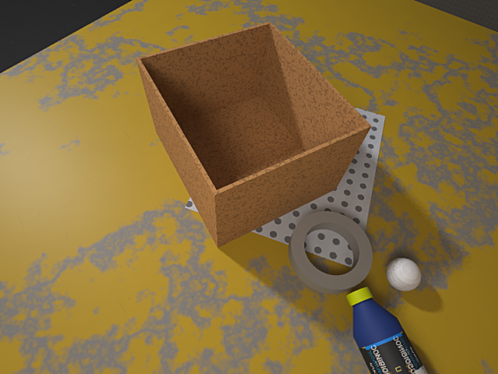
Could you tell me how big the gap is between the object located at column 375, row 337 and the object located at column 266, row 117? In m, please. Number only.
0.141
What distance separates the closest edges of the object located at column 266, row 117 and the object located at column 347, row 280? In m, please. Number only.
0.025
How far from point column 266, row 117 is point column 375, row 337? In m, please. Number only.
0.388
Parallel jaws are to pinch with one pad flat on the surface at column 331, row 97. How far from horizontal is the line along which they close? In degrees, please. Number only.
0
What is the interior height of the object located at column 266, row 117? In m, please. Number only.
0.144
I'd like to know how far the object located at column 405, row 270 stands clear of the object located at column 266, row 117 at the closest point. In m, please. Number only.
0.134
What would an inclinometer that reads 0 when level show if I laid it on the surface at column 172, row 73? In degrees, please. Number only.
90
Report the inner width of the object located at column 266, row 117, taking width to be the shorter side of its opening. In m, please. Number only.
0.203
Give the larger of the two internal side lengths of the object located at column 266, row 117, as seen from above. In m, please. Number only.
0.230
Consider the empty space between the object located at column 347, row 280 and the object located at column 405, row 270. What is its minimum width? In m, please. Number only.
0.022
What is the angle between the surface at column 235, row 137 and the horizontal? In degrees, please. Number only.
0
